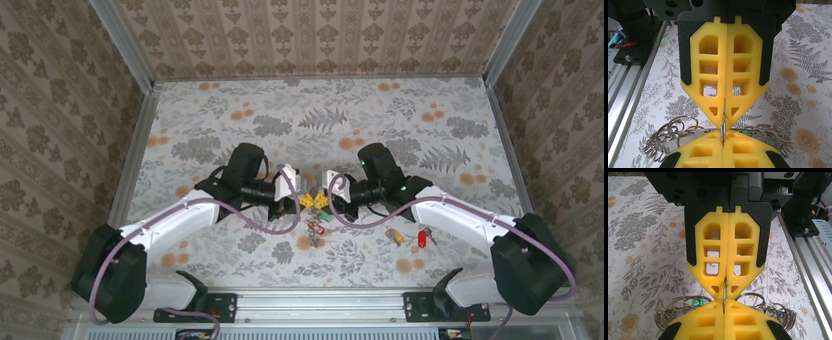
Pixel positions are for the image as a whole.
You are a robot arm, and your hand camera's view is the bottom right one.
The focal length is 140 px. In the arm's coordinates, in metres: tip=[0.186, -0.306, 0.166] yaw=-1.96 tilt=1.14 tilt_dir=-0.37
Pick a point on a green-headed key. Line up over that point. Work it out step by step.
Green-headed key: pixel (695, 302)
Going straight down, the gripper lands at: (723, 306)
Gap right in the picture ≈ -0.055 m
Gap up in the picture ≈ 0.057 m
Picture right, in the arm's axes = (cos(yaw), sin(yaw)) = (cos(-1.96), sin(-1.96)) = (-0.379, -0.925)
Picture up, in the arm's axes = (-sin(yaw), cos(yaw)) = (0.925, -0.379)
Move = gap right × picture right + gap up × picture up = -0.055 × (-0.379, -0.925) + 0.057 × (0.925, -0.379) = (0.074, 0.029) m
New position = tip + move = (0.186, -0.306) + (0.074, 0.029) = (0.260, -0.277) m
Distance to move = √(0.074² + 0.029²) = 0.079 m
Lined up to begin with (within 0.02 m)? 0.079 ≥ 0.02, so no
